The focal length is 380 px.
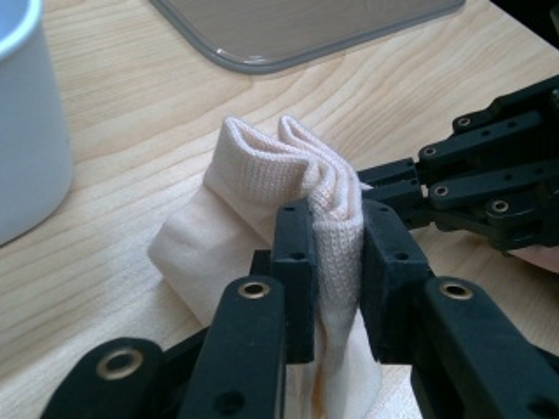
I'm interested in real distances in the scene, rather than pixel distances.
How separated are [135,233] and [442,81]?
0.248 meters

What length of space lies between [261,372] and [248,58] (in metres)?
0.214

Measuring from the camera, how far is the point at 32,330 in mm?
130

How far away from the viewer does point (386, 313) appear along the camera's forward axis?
7.5cm

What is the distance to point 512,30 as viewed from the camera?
1.226ft

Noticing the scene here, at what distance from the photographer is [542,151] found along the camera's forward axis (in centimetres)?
14.9

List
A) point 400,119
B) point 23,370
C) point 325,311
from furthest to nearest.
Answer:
1. point 400,119
2. point 23,370
3. point 325,311

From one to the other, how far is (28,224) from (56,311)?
0.034 meters

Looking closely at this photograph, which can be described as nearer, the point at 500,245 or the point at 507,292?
the point at 500,245

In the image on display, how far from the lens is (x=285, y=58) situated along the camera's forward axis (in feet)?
0.797

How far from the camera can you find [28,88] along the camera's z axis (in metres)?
0.104

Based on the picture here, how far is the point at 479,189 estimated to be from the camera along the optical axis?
0.134 m

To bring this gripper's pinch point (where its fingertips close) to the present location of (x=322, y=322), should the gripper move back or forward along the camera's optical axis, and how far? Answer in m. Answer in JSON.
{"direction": "back", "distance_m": 0.021}

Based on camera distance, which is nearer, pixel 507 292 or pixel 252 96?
pixel 507 292

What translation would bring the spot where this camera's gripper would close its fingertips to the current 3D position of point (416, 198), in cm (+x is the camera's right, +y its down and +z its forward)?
(4.0, -1.2, 3.6)

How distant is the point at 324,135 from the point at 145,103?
3.82 inches

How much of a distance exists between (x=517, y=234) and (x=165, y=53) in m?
0.201

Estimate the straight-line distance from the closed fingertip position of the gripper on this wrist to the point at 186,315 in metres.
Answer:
0.067

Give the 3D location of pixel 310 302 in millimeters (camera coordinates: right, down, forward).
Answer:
(6, 19, 76)

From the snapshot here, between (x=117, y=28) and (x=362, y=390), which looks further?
(x=117, y=28)

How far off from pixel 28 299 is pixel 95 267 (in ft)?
0.075

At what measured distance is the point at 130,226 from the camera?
6.25 inches

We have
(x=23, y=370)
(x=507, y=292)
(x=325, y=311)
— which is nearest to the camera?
(x=325, y=311)

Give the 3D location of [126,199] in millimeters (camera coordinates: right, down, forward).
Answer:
(-65, -4, 165)

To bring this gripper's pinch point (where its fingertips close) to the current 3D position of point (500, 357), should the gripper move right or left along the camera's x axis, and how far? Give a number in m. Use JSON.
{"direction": "right", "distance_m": 0.017}

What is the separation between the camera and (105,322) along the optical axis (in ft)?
0.450

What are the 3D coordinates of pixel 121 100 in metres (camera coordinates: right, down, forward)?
(-0.079, -0.055, 0.194)
